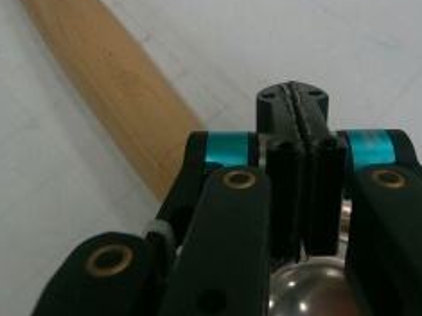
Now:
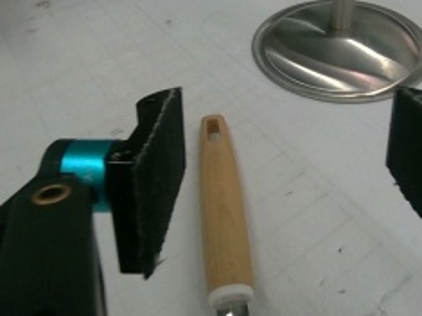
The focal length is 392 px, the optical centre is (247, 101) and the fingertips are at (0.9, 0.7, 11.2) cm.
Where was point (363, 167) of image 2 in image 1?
[247, 25]
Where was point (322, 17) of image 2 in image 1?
out of view
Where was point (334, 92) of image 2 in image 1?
out of view
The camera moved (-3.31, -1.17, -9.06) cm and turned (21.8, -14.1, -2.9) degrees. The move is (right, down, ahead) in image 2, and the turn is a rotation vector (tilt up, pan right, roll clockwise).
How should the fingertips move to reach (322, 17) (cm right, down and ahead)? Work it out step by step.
In image 1: out of view, so can't triangulate
Estimated depth ≈ 34.0 cm
Right of the camera = (x − centre x) × depth / focal length = (322 − 247) × 34.0 / 392 = 6.5 cm
Down from the camera = (y − centre y) × depth / focal length = (17 − 101) × 34.0 / 392 = -7.3 cm
Offset = (right, down, depth) − fingertips = (6.5, -7.3, 34.0) − (0.9, 0.7, 11.2) = (5.6, -8.0, 22.8) cm
Would closing now pinch that exact spot? no
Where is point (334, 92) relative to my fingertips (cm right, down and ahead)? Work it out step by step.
In image 1: out of view, so can't triangulate
Estimated depth ≈ 27.7 cm
Right of the camera = (x − centre x) × depth / focal length = (334 − 247) × 27.7 / 392 = 6.1 cm
Down from the camera = (y − centre y) × depth / focal length = (92 − 101) × 27.7 / 392 = -0.6 cm
Offset = (right, down, depth) − fingertips = (6.1, -0.6, 27.7) − (0.9, 0.7, 11.2) = (5.2, -1.3, 16.5) cm
Would closing now pinch that exact spot? no
